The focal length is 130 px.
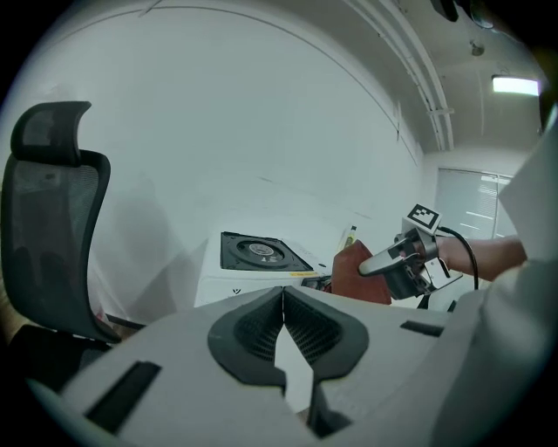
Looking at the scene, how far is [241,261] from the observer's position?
0.27 meters

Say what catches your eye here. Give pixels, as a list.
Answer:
- window (471,209)
- lit ceiling strip light (513,84)

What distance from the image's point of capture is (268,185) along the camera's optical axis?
0.62 m

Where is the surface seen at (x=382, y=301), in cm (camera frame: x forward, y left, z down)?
(17.2, -17.4, 13.4)

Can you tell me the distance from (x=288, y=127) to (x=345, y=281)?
0.70 m

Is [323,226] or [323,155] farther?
[323,226]

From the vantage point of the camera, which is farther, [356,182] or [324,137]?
[356,182]

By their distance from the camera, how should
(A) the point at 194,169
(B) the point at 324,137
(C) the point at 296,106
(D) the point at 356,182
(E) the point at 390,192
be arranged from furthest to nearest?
(E) the point at 390,192 → (D) the point at 356,182 → (B) the point at 324,137 → (C) the point at 296,106 → (A) the point at 194,169

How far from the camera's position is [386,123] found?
90.3 centimetres

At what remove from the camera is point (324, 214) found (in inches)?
31.45

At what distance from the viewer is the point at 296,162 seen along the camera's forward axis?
64.7cm

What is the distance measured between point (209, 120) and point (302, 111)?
1.568ft

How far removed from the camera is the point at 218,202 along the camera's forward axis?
21.83 inches

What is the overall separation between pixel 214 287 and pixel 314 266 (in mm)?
242

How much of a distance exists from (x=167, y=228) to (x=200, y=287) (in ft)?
1.59

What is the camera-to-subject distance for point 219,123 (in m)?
0.47

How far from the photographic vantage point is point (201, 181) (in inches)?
19.93

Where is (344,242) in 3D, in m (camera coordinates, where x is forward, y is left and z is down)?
(0.904, -0.471, 0.139)
